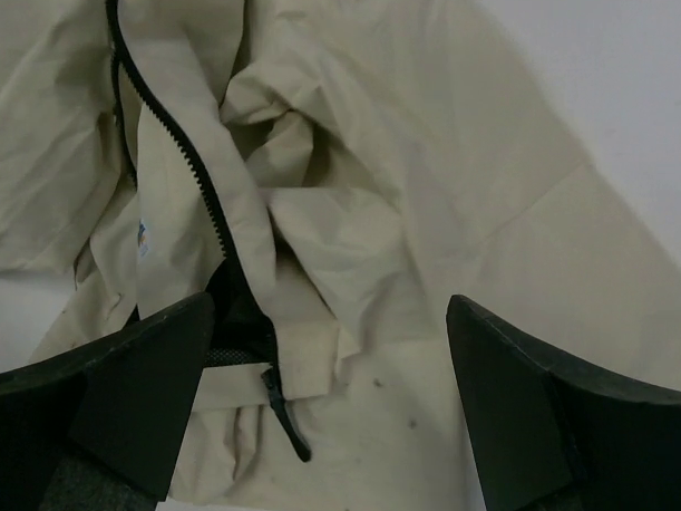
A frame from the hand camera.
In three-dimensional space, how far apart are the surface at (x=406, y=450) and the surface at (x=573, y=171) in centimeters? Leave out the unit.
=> 21.0
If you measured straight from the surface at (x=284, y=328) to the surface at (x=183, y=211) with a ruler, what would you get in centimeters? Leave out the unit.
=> 10.4
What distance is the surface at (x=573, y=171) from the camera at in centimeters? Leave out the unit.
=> 27.9
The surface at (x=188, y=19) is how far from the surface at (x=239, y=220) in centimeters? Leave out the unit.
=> 14.9
